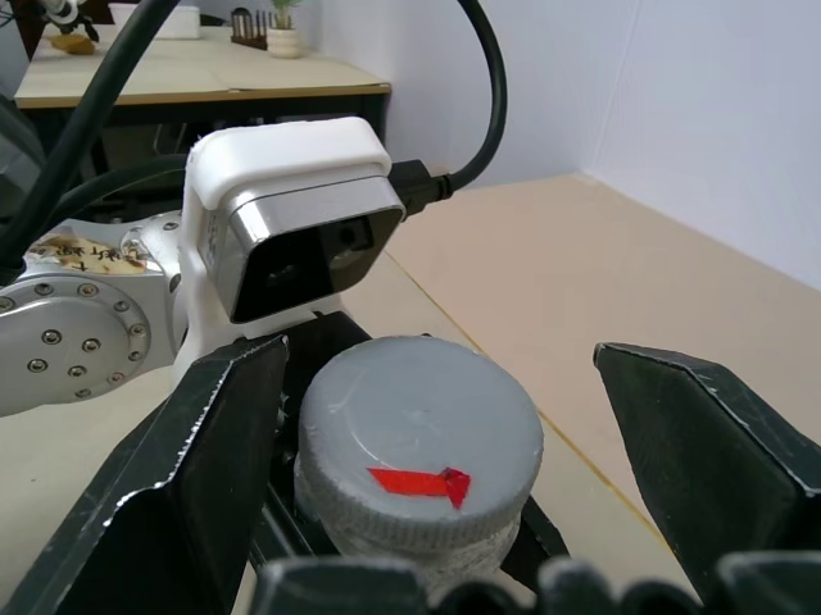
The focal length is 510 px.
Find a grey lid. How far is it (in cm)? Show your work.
Location: (417, 404)
Opposite edges: (300, 443), (541, 443)
Apparent size = 541 - 300 = 241 px
Physical size ≈ 4.5 cm
Distance from the camera = focal length · physical size / apparent size = 510 · 4.5 / 241 = 9.5 cm
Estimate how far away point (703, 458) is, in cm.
6.9
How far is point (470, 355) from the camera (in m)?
0.11
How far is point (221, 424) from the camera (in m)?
0.07
